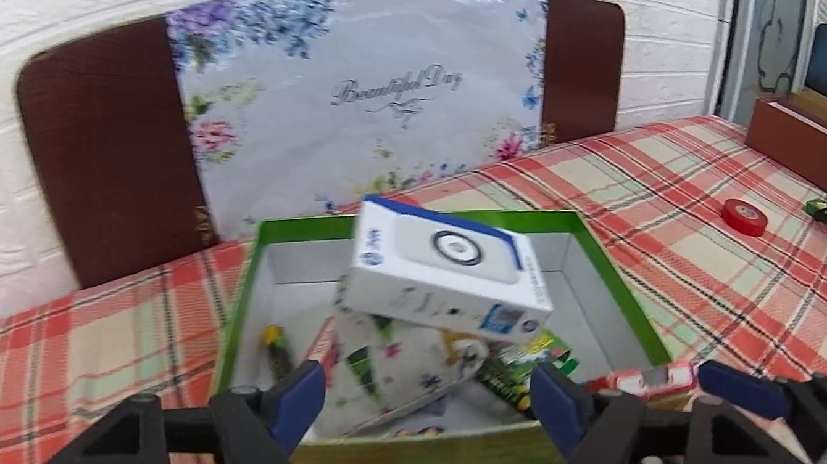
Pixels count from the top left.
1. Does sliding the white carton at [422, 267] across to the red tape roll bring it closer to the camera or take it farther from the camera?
farther
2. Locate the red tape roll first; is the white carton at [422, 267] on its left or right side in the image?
left
